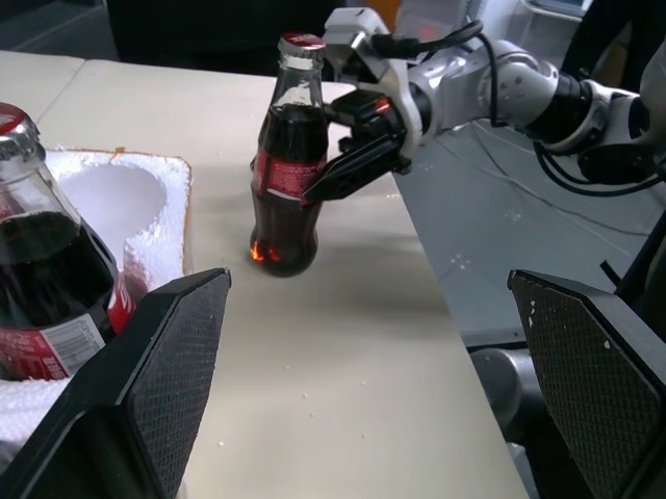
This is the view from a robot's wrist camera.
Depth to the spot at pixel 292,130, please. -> 0.263 meters or so.
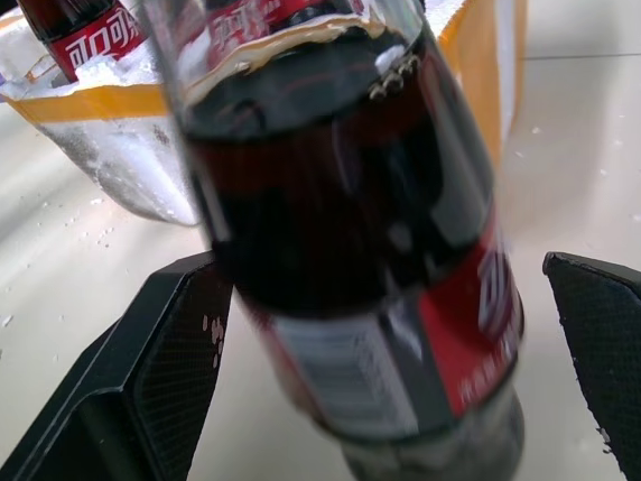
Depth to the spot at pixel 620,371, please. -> 0.073 meters or so.
